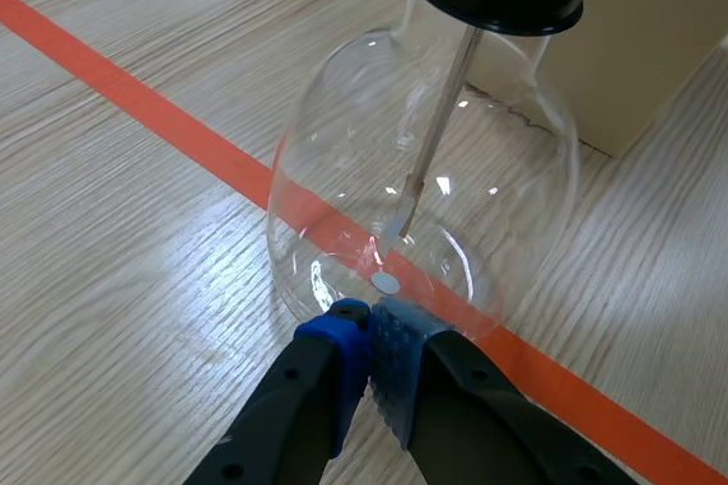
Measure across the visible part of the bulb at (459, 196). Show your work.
Actual size: about 13.4 cm
Edge pixels: (288, 127), (557, 236)
Size in the image = sqrt((557 - 288)^2 + (236 - 127)^2) = 290 px
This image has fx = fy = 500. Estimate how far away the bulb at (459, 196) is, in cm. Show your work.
Depth = focal length * actual size / size in the image = 500 * 13.4 / 290 = 23.1 cm
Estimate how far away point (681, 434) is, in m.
0.184
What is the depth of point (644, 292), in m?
0.217
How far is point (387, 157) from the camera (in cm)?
23.0
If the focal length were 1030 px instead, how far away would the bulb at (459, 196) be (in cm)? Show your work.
Depth = focal length * actual size / size in the image = 1030 * 13.4 / 290 = 47.6 cm
